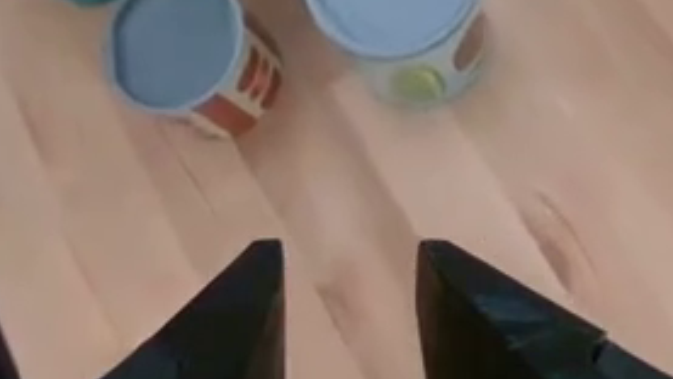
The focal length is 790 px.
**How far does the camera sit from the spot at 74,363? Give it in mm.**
About 374 millimeters

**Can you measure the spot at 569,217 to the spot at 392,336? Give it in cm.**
About 8.9 centimeters

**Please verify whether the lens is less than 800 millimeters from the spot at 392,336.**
Yep

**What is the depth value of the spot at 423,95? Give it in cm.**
About 33.3 centimeters

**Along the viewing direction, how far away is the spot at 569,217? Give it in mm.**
About 334 millimeters

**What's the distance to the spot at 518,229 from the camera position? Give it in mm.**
About 338 millimeters

